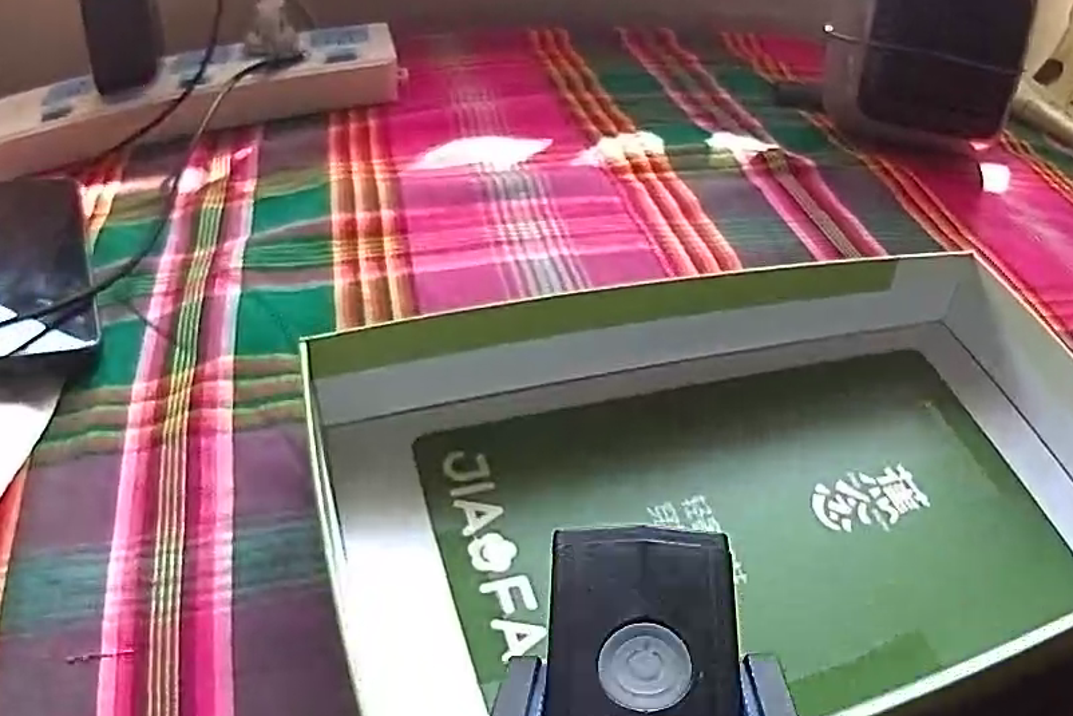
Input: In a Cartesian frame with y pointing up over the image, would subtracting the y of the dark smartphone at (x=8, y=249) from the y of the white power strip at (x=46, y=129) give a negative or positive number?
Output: Positive.
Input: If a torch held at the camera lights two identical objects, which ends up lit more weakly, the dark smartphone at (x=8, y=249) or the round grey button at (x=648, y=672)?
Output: The dark smartphone.
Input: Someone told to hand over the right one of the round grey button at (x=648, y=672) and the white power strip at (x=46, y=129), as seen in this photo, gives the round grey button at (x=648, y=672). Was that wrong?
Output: No.
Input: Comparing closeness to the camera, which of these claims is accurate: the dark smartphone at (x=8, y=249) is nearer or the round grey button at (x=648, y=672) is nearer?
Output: The round grey button is nearer.
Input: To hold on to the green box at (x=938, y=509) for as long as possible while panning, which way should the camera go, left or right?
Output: Right.
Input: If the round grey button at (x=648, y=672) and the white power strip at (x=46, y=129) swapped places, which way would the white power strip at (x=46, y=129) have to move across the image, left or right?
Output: Right.
